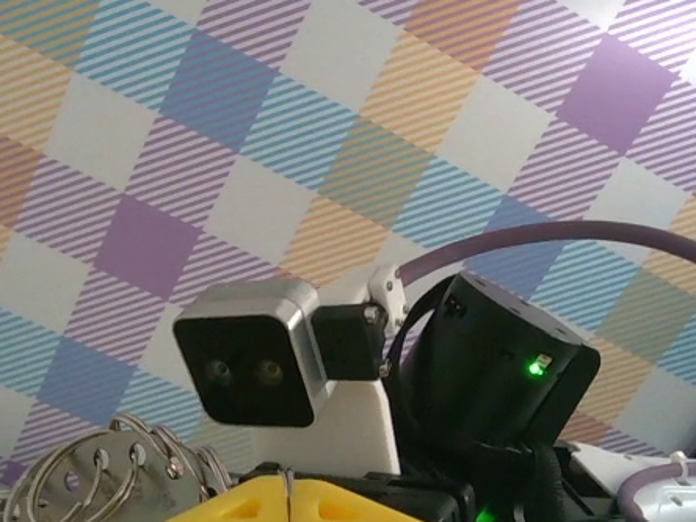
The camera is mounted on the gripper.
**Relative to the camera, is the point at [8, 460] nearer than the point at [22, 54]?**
No

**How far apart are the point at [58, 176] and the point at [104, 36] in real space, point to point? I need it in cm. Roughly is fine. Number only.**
14

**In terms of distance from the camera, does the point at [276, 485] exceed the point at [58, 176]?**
No

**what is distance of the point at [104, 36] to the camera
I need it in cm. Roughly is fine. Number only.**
57

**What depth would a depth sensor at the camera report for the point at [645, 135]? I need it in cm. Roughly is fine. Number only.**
65

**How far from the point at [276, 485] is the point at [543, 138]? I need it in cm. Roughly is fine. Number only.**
61

